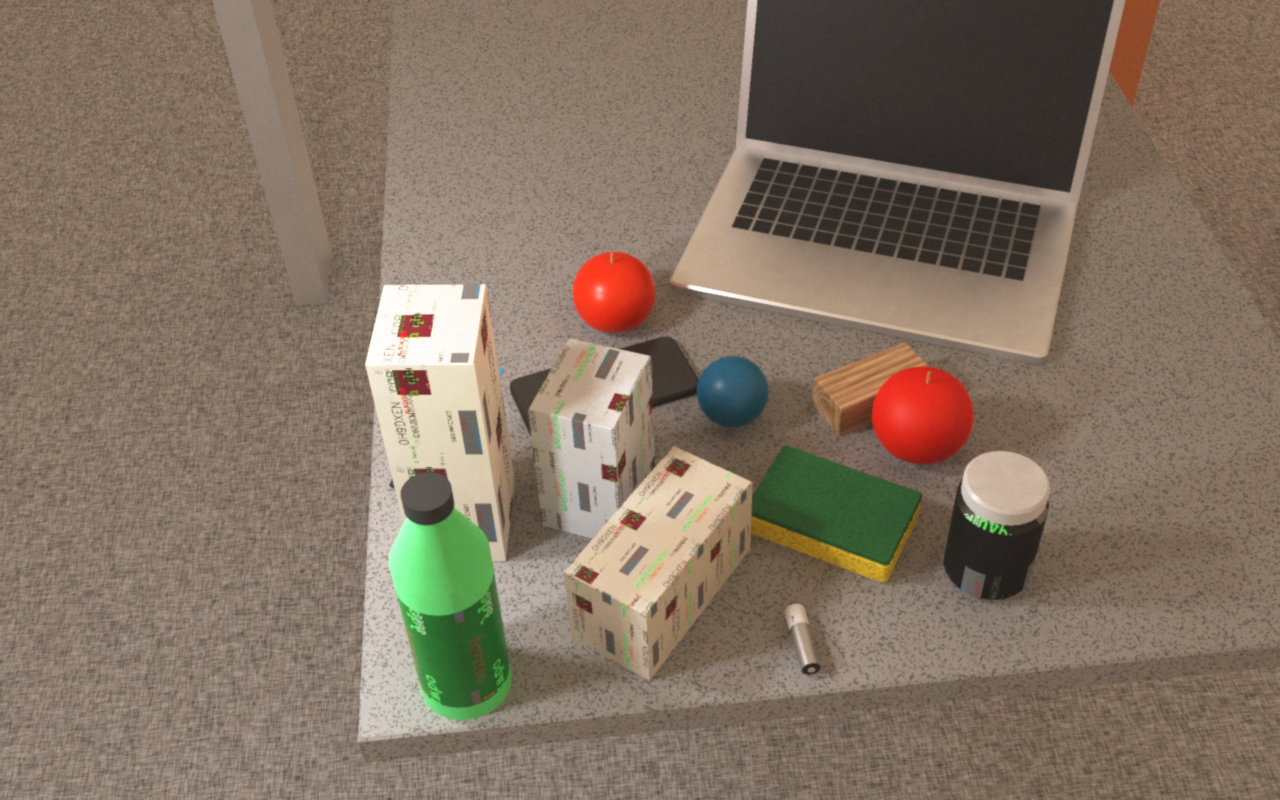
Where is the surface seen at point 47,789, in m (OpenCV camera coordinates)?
(-0.787, 0.518, 1.850)

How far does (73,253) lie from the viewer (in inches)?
104.47

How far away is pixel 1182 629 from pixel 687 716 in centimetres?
34.8

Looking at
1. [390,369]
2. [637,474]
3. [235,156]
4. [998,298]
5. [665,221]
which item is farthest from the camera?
[235,156]

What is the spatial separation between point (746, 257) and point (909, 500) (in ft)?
1.043

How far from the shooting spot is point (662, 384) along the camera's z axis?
1138 mm

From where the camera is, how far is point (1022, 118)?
1259mm

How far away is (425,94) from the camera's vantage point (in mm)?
1467

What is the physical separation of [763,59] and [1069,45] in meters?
0.276

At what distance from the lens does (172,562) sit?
211.5 centimetres

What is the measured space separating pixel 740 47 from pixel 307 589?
3.469ft

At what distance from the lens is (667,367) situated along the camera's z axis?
115.2 cm

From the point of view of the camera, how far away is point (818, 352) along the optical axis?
1.170 metres

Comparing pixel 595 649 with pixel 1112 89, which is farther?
pixel 1112 89

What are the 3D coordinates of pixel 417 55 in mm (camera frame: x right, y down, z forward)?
(-243, -377, 1522)

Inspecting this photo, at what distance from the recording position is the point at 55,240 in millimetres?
2684

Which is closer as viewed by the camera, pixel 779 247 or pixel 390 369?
pixel 390 369
